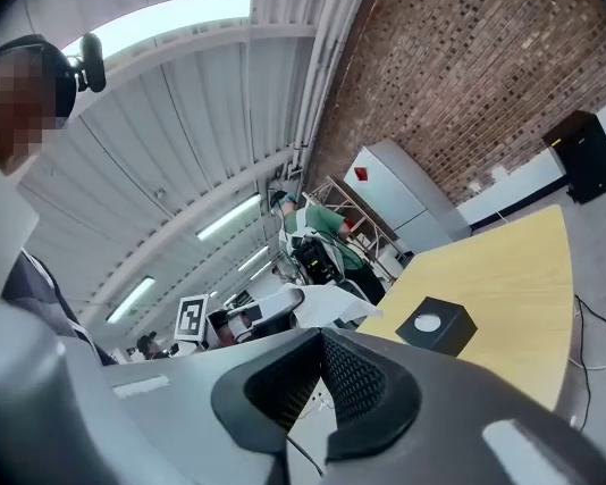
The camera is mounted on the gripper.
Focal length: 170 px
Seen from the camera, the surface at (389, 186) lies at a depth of 1.46 m.
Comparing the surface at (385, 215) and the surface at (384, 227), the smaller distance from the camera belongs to the surface at (385, 215).
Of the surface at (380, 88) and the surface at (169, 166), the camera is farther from the surface at (169, 166).
